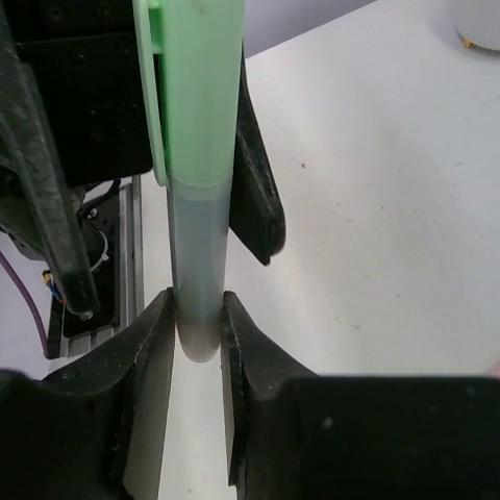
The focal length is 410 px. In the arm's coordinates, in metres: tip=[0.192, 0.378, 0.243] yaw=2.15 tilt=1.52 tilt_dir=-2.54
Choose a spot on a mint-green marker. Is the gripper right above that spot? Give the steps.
Mint-green marker: at (194, 35)
Going straight down, the gripper lands at: (199, 301)
Gap right in the image ≈ 0.036 m
Gap up in the image ≈ -0.002 m
Image right, in the arm's axes = (cos(yaw), sin(yaw)) = (cos(2.15), sin(2.15)) = (-0.547, 0.837)
Image up, in the arm's axes = (-sin(yaw), cos(yaw)) = (-0.837, -0.547)
Move = gap right × image right + gap up × image up = 0.036 × (-0.547, 0.837) + (-0.002) × (-0.837, -0.547) = (-0.018, 0.031) m
Target = tip + move = (0.192, 0.378) + (-0.018, 0.031) = (0.174, 0.409) m
Length of the move = √((-0.018)² + 0.031²) = 0.036 m
Lined up (within 0.02 m)? 0.036 ≥ 0.02, so no
